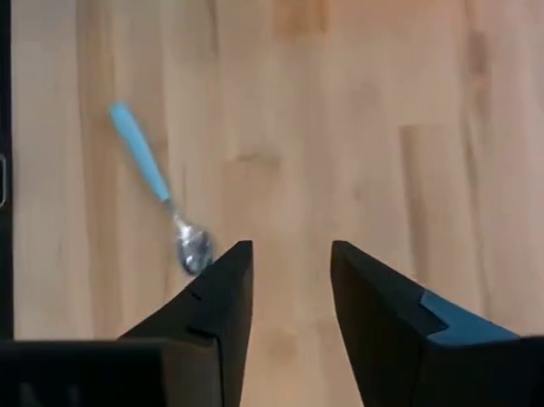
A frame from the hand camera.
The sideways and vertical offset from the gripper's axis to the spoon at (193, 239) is 6.6 cm to the left and 7.7 cm down.
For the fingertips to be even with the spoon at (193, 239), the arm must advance 16.9 cm.
